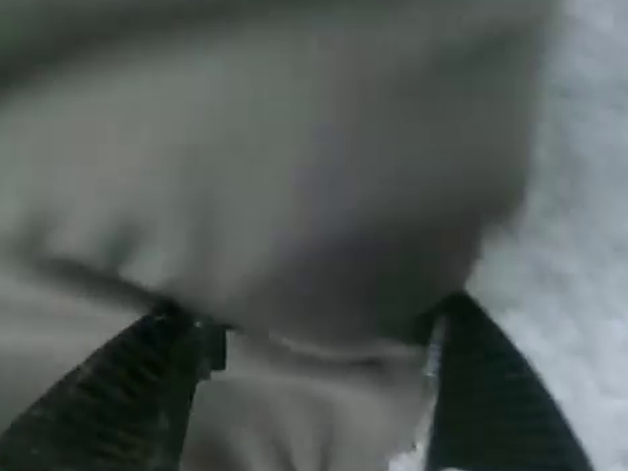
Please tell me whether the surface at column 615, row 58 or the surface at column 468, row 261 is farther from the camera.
The surface at column 468, row 261
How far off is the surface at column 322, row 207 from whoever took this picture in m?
Roughly 0.108m
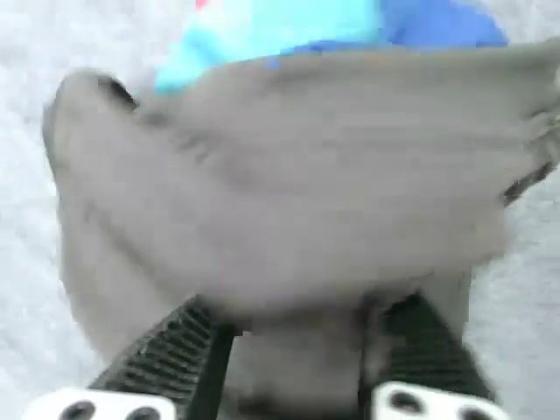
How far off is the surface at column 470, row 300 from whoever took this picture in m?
Roughly 0.223m
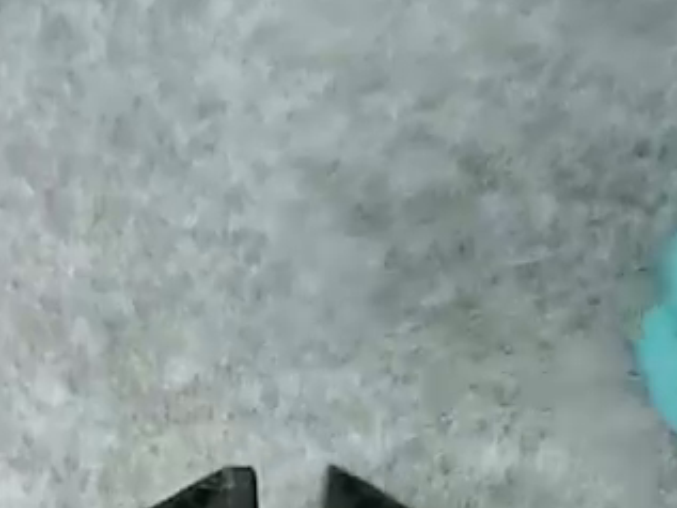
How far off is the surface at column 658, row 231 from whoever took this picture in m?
Roughly 0.153m
